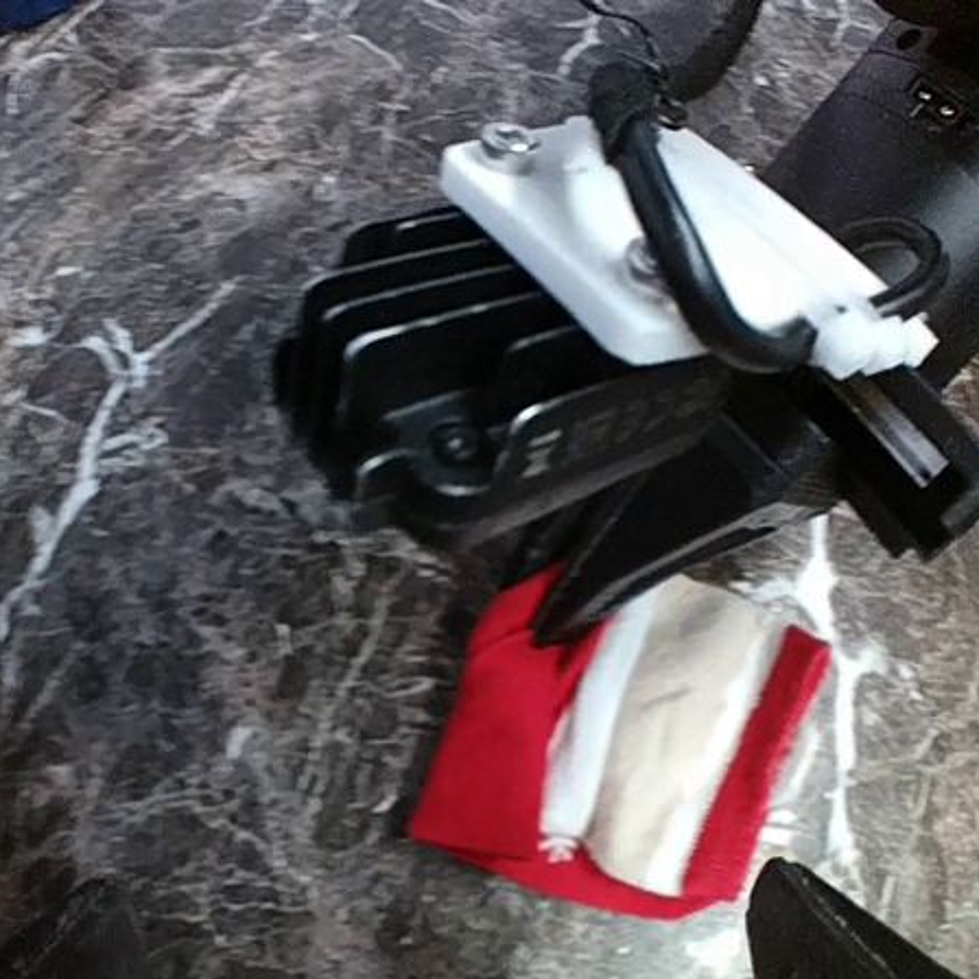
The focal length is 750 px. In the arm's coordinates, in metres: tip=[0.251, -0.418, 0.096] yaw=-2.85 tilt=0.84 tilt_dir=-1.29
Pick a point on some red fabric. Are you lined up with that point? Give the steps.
Red fabric: at (484, 796)
Spot straight below the gripper: (443, 891)
Offset right in the picture ≈ 0.010 m
Offset up in the picture ≈ 0.022 m
Picture right, in the arm's axes = (cos(yaw), sin(yaw)) = (cos(-2.85), sin(-2.85)) = (-0.958, -0.287)
Picture up, in the arm's axes = (-sin(yaw), cos(yaw)) = (0.287, -0.958)
Move = offset right × picture right + offset up × picture up = 0.010 × (-0.958, -0.287) + 0.022 × (0.287, -0.958) = (-0.003, -0.024) m
Target = tip + move = (0.251, -0.418) + (-0.003, -0.024) = (0.248, -0.442) m
Distance to move = √((-0.003)² + (-0.024)²) = 0.024 m
Lined up (within 0.02 m)? 0.024 ≥ 0.02, so no
